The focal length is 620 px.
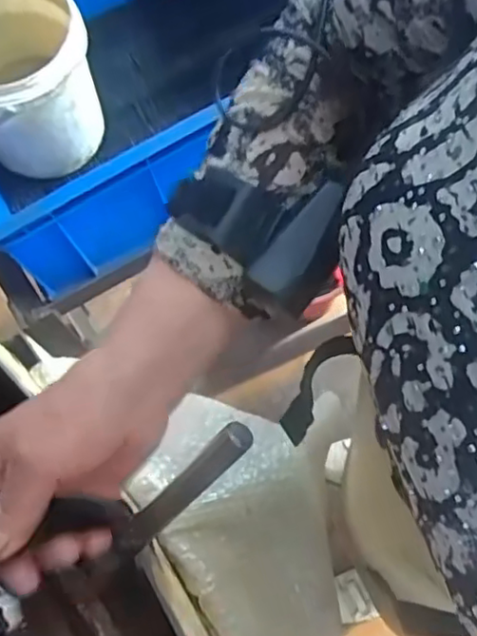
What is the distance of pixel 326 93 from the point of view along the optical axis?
0.324 meters

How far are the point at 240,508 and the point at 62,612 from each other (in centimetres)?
18.6

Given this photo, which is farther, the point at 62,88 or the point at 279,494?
the point at 62,88

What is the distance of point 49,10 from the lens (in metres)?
0.744

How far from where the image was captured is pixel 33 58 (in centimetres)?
78.7

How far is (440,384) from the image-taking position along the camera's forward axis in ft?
0.684

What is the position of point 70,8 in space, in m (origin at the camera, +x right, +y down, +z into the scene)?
(-0.168, -0.309, 0.702)

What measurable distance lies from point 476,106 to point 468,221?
0.038 metres

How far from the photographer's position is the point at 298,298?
0.303 m

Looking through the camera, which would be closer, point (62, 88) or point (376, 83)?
point (376, 83)

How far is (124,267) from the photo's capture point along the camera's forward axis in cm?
73.7

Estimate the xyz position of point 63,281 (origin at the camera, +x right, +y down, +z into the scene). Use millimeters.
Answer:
(-189, -34, 709)

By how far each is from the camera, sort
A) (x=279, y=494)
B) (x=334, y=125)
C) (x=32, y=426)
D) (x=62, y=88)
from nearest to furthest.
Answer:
(x=32, y=426) < (x=334, y=125) < (x=279, y=494) < (x=62, y=88)

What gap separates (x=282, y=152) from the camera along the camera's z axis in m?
0.326

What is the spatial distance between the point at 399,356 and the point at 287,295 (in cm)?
8.7

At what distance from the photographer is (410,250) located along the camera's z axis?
22.4 cm

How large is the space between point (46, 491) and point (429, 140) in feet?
0.763

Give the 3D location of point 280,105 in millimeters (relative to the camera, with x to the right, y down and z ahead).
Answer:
(22, -102, 326)

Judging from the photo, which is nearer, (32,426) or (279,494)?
(32,426)

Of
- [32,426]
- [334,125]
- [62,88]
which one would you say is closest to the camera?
[32,426]

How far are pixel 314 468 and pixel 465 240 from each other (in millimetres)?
413

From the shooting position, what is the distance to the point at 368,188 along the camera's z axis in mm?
251

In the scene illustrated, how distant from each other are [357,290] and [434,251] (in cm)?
4.1
